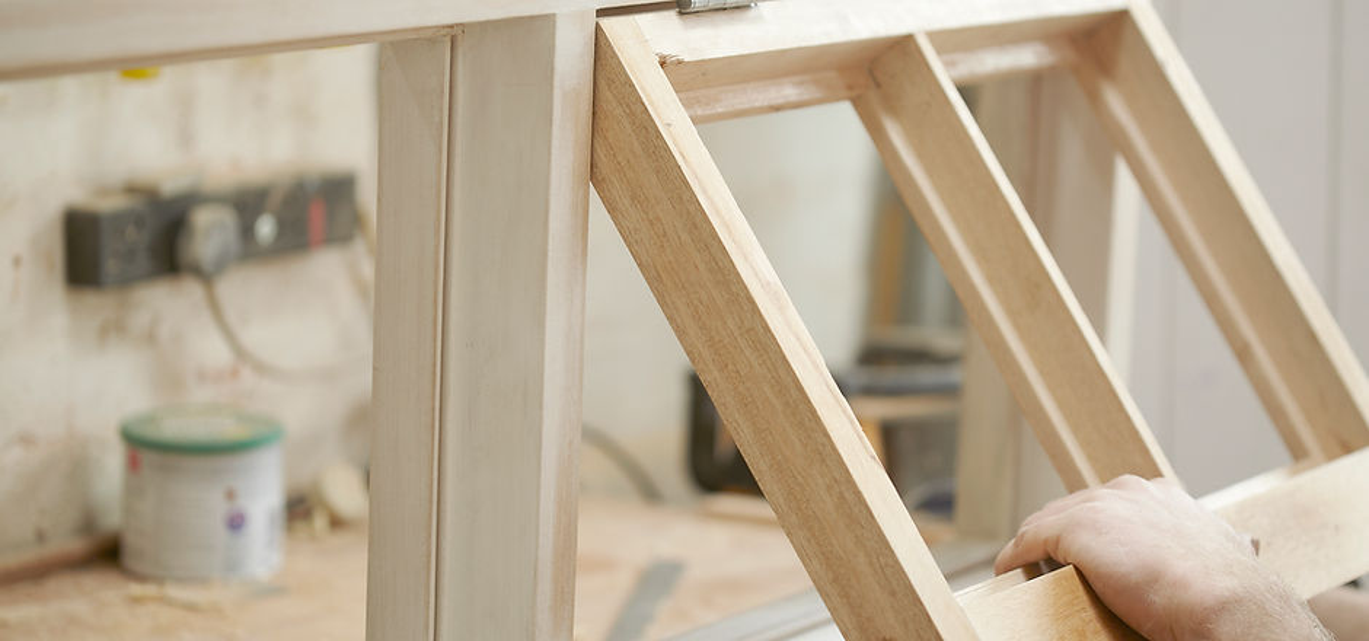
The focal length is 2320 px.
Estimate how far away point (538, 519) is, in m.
1.604
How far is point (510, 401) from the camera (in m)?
1.608
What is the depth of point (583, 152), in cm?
159.9
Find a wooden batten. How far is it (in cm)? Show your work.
Location: (1004, 271)
Edges: (881, 57), (1117, 472)
Apparent span = √((1117 − 881)² + (472 − 57)²) = 477 px
True span ≈ 37.4 cm
Depth = focal length × true span / apparent span = 2320 × 37.4 / 477 = 181.9 cm
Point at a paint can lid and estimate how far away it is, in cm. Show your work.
Location: (200, 430)
Edges: (120, 429), (284, 431)
Apparent span = √((284 − 120)² + (431 − 429)²) = 164 px
True span ≈ 16.8 cm
Depth = focal length × true span / apparent span = 2320 × 16.8 / 164 = 237.7 cm
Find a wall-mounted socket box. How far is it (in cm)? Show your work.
Location: (168, 203)
Edges: (66, 241), (354, 197)
Apparent span = √((354 − 66)² + (241 − 197)²) = 291 px
True span ≈ 30.9 cm
Depth = focal length × true span / apparent span = 2320 × 30.9 / 291 = 246.4 cm
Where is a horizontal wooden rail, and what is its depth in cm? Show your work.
Location: (859, 79)
Edges: (685, 105), (1072, 50)
Apparent span = √((1072 − 685)² + (105 − 50)²) = 391 px
True span ≈ 30.2 cm
Depth = focal length × true span / apparent span = 2320 × 30.2 / 391 = 179.2 cm
